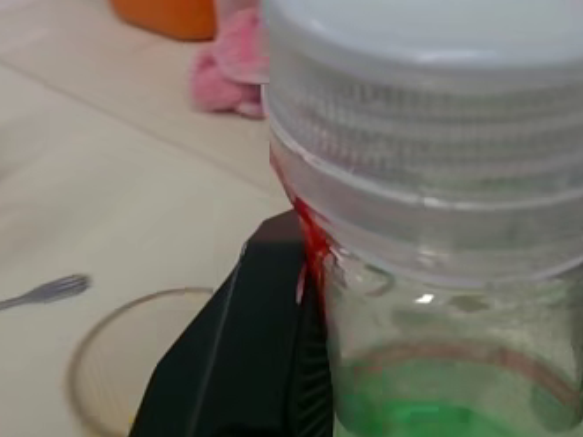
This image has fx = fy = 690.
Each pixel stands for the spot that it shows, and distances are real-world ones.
**What's the distance between pixel x=543, y=282 and pixel x=99, y=125?**
20.5 in

**Between pixel x=166, y=140 and pixel x=543, y=282, which is at greater depth?**
pixel x=166, y=140

**depth check: pixel x=381, y=263 beyond pixel x=99, y=125? (yes/no)**
no

**Can you tell if pixel x=439, y=268 is more than 5 in away from the camera? (yes/no)**
no

